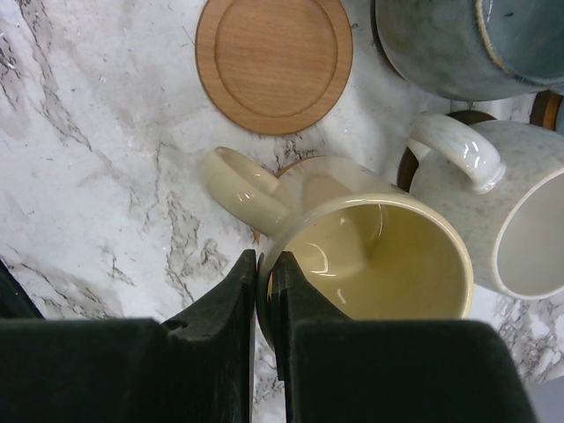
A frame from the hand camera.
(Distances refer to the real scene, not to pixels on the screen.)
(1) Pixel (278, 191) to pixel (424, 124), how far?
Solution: Around 8.1 cm.
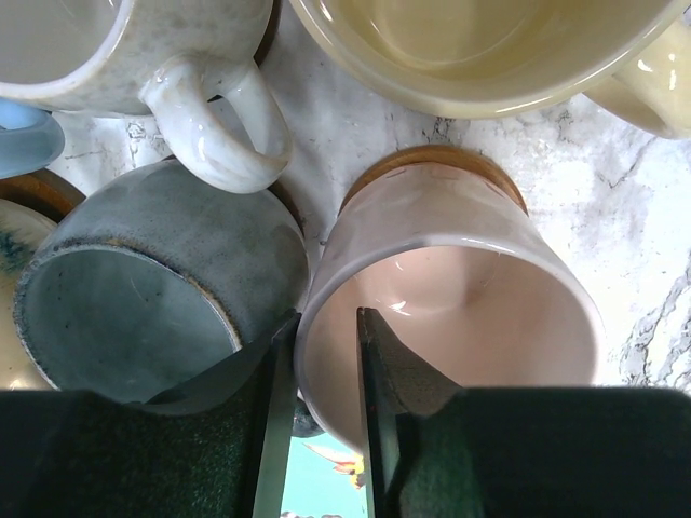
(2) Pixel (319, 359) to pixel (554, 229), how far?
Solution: Around 12.9 cm.
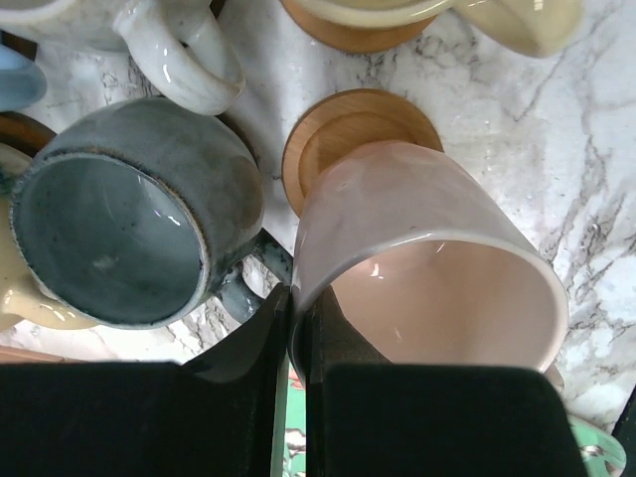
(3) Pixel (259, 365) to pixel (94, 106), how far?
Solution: Around 21.1 cm.
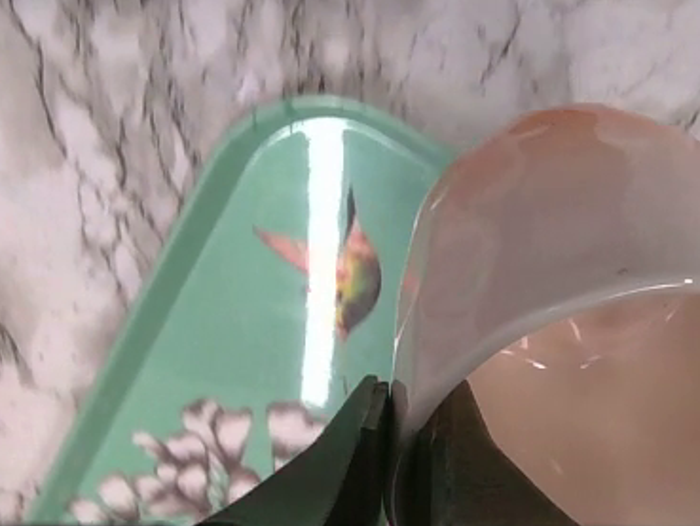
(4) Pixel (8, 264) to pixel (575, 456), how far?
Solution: Around 22.4 cm.
